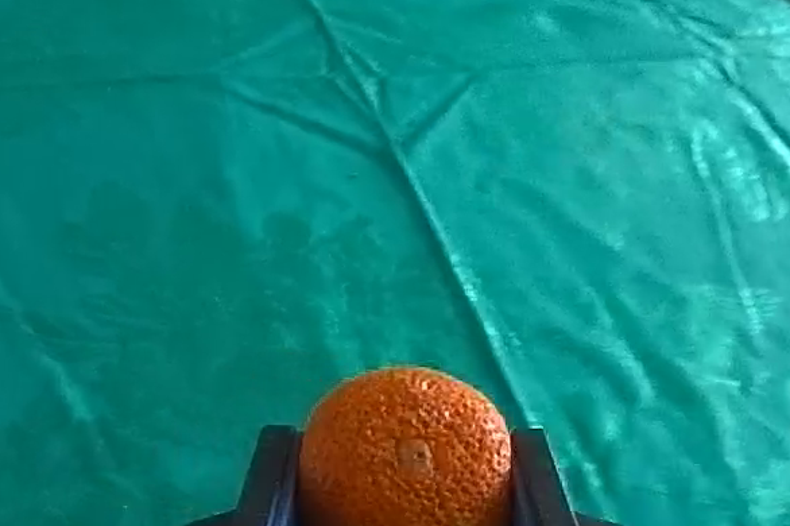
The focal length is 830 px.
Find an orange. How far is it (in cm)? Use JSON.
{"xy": [405, 463], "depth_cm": 10.8}
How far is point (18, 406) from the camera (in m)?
0.214
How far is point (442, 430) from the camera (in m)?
0.112
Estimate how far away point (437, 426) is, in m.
0.112
